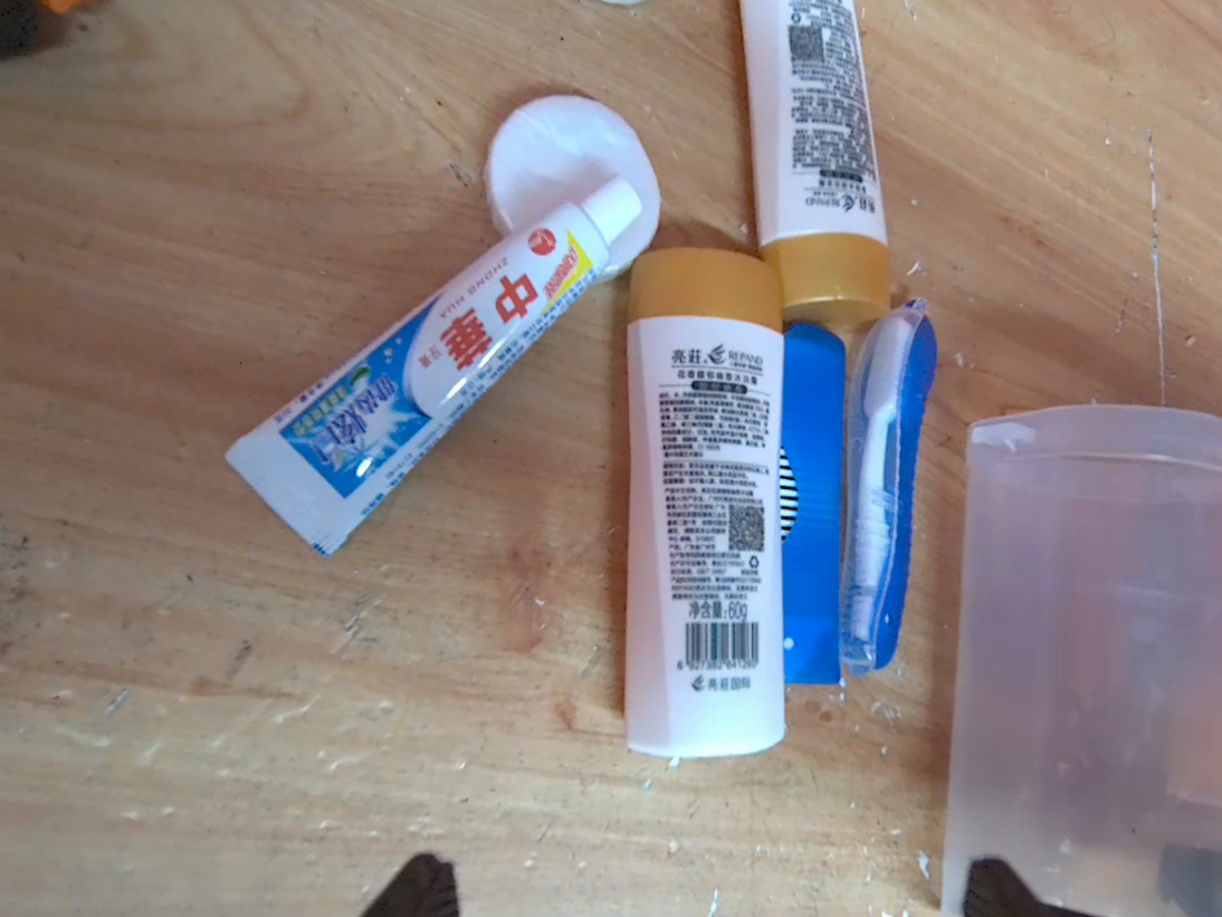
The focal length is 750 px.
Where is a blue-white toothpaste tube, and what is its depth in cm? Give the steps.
Location: (350, 435)
Edges: (273, 509), (584, 197)
Apparent size = sqrt((584 - 273)^2 + (509 - 197)^2) = 441 px
Real size: about 9.4 cm
Distance from the camera = focal length * real size / apparent size = 750 * 9.4 / 441 = 16.0 cm
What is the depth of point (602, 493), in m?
0.198
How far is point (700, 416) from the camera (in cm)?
18.9
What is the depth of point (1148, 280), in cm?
30.8
